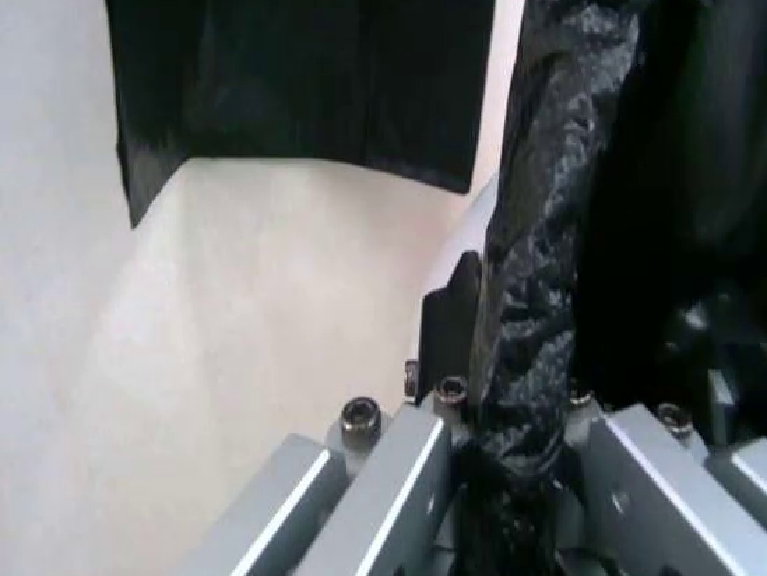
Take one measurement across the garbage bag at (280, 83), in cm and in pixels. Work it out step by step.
True span ≈ 21.9 cm
Edges: (116, 83), (482, 83)
Span in the image = 482 - 116 = 366 px
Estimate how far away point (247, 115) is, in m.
0.337
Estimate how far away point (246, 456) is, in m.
0.451
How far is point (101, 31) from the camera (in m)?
0.281
